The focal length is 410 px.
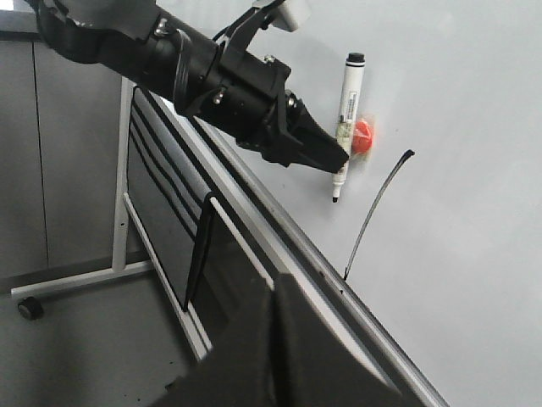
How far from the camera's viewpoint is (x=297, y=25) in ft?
0.954

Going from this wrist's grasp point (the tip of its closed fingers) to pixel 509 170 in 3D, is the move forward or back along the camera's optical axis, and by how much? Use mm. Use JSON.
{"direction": "forward", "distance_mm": 150}

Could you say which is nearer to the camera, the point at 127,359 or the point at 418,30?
the point at 418,30

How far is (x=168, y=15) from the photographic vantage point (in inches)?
10.67

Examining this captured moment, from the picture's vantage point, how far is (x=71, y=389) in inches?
40.02

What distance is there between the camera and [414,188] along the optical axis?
330 mm

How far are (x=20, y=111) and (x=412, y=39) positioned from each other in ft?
2.735

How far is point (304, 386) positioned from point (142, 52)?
0.258 meters

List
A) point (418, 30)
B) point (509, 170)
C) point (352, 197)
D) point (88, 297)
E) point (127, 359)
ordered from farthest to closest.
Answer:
point (88, 297) → point (127, 359) → point (352, 197) → point (418, 30) → point (509, 170)

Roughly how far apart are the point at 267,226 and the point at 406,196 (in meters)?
0.215

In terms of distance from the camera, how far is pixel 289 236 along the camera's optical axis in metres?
0.474

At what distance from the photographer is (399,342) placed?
0.363 m

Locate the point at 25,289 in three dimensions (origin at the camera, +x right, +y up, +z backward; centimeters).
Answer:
(-67.8, -25.8, -114.2)

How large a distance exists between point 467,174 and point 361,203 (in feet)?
0.352

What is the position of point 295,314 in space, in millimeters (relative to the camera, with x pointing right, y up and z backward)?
(5, -26, -89)

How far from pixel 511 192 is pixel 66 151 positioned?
3.093 ft

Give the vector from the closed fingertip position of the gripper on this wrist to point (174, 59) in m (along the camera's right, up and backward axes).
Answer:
(-0.067, 0.121, -0.158)

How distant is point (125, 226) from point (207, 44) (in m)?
0.983

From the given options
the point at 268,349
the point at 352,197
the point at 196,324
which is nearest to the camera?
the point at 268,349

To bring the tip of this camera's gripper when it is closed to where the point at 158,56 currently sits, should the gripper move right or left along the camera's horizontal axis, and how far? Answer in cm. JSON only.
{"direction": "left", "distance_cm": 7.7}

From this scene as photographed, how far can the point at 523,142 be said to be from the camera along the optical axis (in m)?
0.258

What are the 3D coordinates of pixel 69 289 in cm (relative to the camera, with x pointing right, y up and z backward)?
(-60.2, -27.8, -122.9)

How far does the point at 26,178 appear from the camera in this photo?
3.147 ft

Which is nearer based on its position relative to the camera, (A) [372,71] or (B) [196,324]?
(A) [372,71]

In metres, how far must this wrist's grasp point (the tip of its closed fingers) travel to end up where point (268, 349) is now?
0.038

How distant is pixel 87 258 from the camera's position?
1195 millimetres

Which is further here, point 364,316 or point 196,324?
point 196,324
